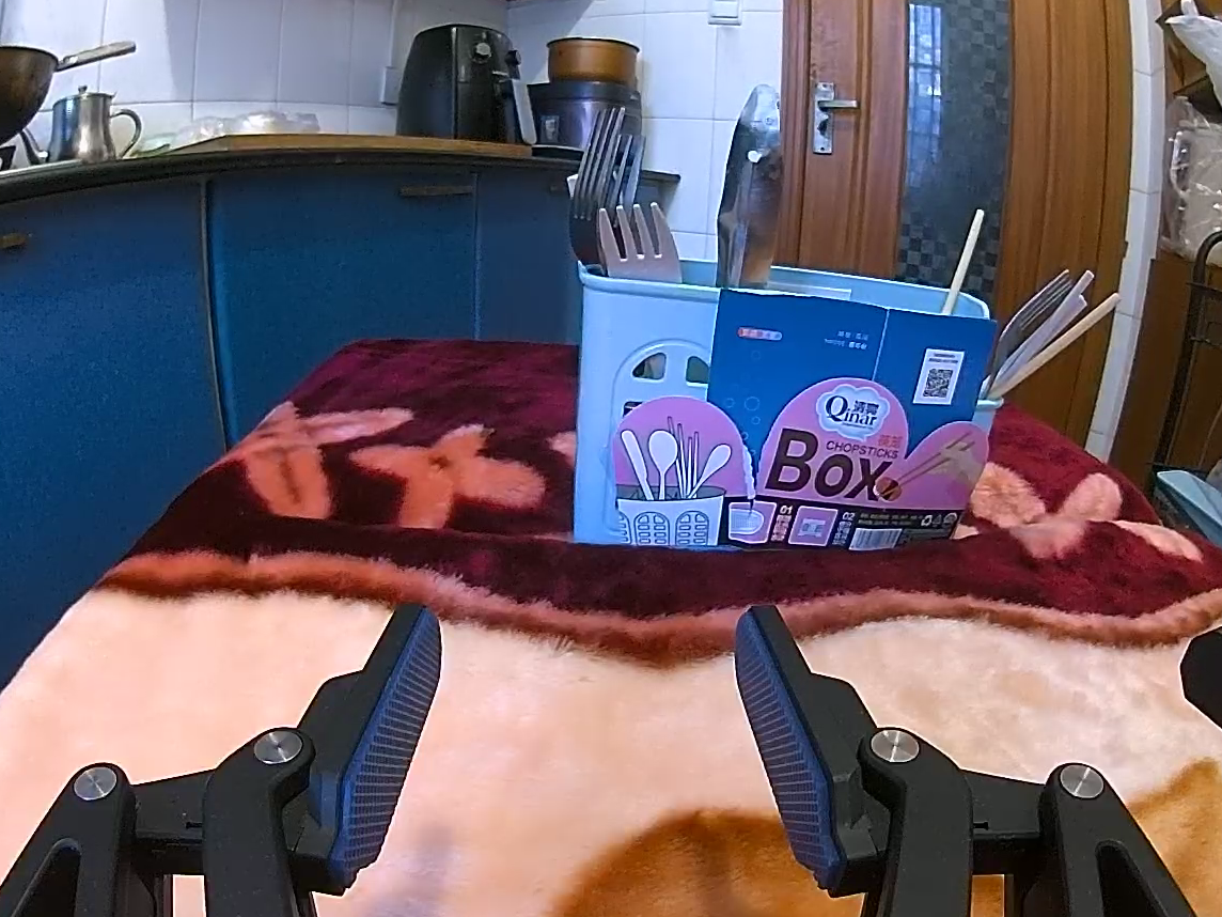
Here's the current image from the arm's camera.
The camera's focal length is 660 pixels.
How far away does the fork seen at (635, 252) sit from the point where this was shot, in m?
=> About 0.222 metres
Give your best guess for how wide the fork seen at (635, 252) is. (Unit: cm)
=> About 2.5 centimetres
